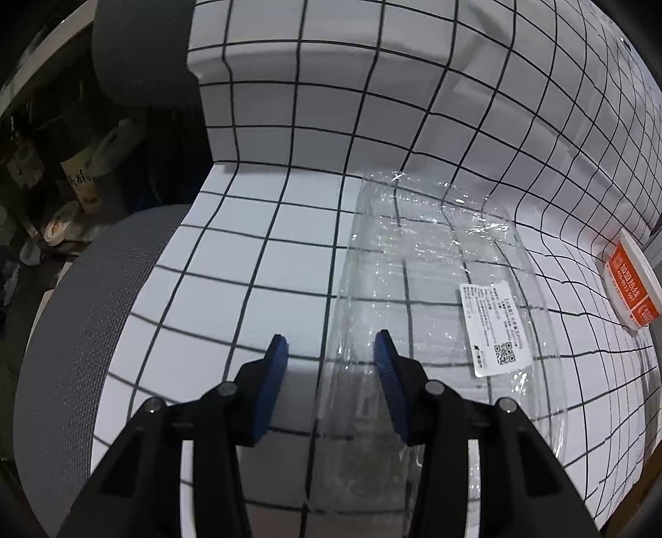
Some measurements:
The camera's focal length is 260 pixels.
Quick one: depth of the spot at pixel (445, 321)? 136 mm
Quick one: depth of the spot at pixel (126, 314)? 119 mm
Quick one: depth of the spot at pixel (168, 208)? 178 mm
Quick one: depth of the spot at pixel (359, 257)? 166 mm
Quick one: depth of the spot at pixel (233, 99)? 143 mm
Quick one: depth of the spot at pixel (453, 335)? 131 mm
